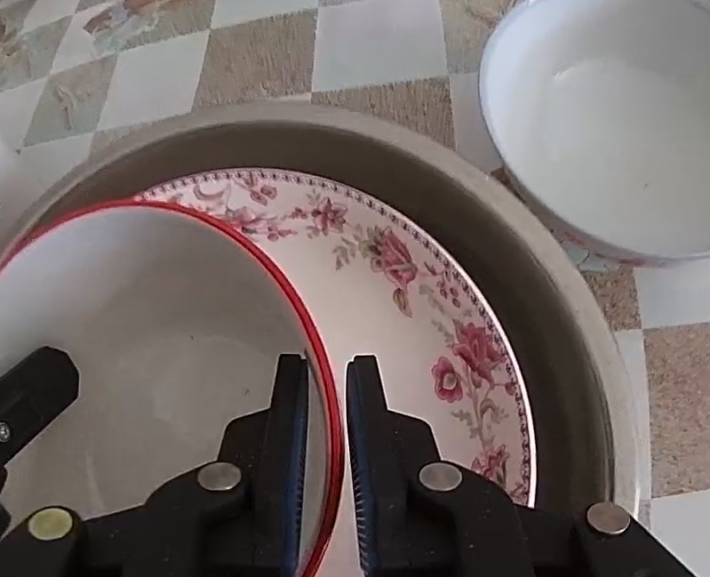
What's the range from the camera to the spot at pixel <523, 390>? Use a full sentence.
The camera sees the spot at pixel <523, 390> at a depth of 5.1 inches.
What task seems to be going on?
Gripping a bowl to move it
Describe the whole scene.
A black gripper has its jaws on either side of the rim of a red-rimmed white bowl. The bowl is over a plate with pink flowers, inside a wide grey metal basin. Another white bowl sits to the right on a checkered surface.
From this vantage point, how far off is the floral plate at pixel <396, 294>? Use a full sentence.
Seen from the camera, the floral plate at pixel <396, 294> lies at a depth of 6.5 inches.
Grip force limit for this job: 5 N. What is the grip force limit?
The grip force limit is 5 N.
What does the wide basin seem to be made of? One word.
Metal
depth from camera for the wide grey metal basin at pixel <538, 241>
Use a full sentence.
The z-distance from the camera to the wide grey metal basin at pixel <538, 241> is 5.5 inches.
